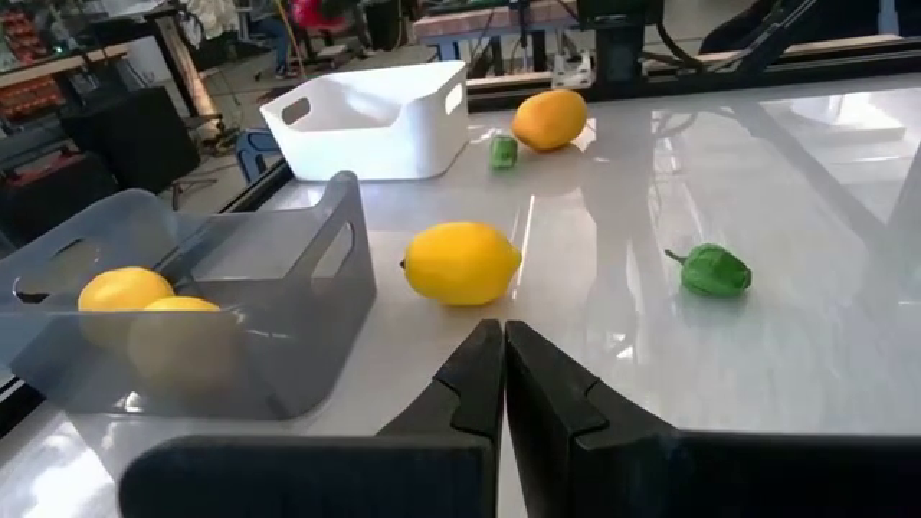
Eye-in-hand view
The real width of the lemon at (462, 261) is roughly 69 mm.
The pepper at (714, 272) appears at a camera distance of 256 mm.
